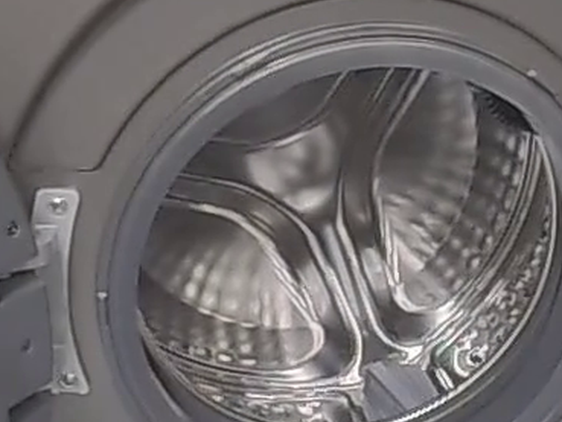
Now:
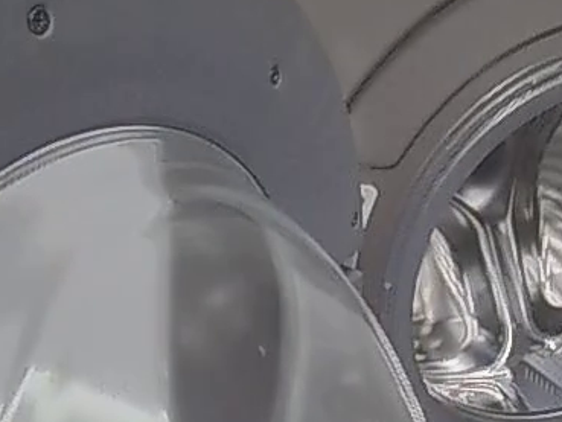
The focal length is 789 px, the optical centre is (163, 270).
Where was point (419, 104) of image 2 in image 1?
[117, 101]
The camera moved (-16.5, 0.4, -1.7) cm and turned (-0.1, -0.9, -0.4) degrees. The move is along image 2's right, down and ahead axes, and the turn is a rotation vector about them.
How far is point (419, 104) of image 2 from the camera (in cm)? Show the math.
In image 1: (117, 101)
Lens distortion: too large to triangulate
Depth by eye ≈ 43.8 cm
